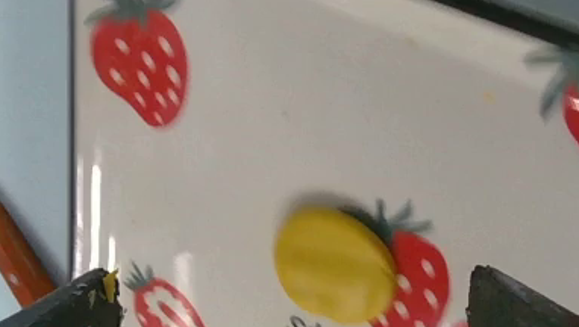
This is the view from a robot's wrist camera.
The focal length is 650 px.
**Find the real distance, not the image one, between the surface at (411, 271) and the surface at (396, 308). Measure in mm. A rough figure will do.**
19 mm.

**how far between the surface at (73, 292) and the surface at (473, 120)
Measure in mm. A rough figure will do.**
139 mm.

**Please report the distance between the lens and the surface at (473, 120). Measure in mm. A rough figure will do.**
211 mm.

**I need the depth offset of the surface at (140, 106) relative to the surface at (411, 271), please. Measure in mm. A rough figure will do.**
45 mm.

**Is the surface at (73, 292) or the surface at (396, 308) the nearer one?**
The surface at (73, 292).

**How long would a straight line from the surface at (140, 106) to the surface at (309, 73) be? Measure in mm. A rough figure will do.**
90 mm.

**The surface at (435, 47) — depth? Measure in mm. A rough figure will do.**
209 mm.

